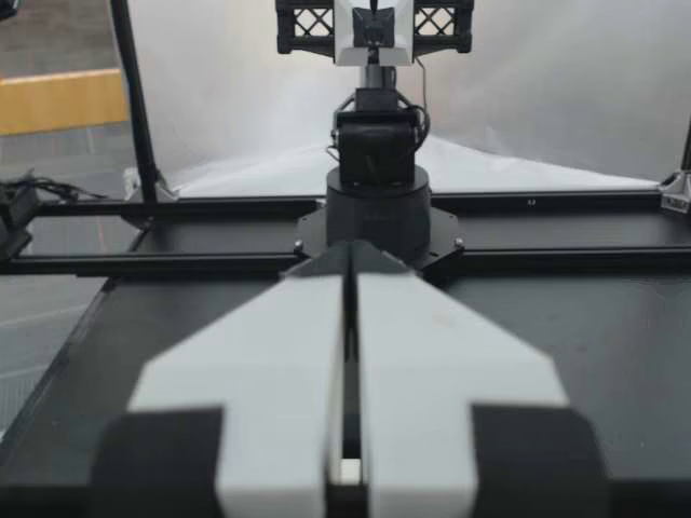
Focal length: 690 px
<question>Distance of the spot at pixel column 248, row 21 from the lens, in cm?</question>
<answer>111</answer>
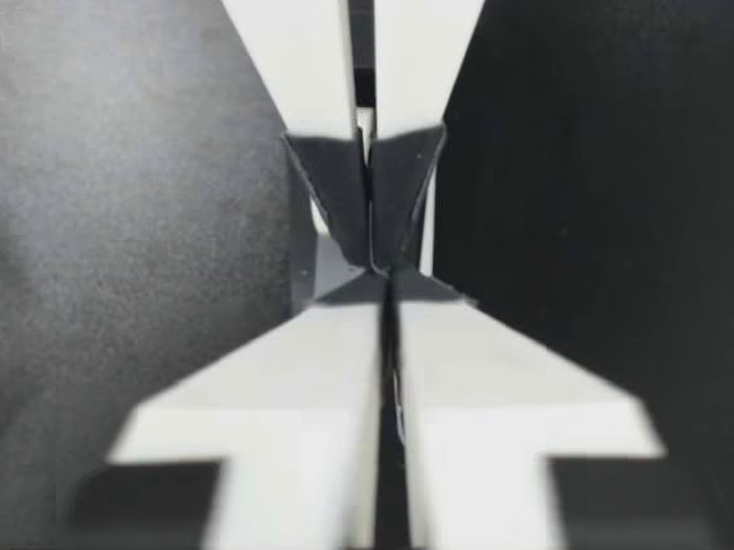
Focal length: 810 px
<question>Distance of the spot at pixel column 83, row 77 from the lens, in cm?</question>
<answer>37</answer>
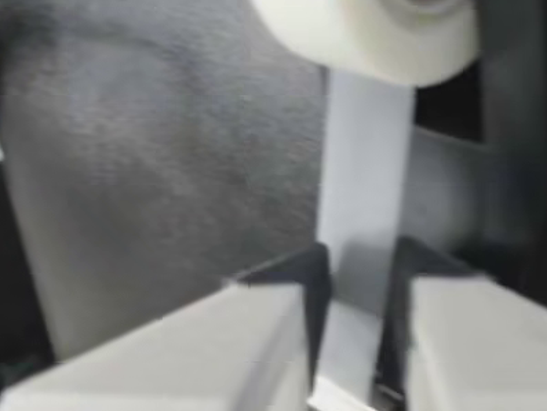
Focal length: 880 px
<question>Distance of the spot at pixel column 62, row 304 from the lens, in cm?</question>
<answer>45</answer>
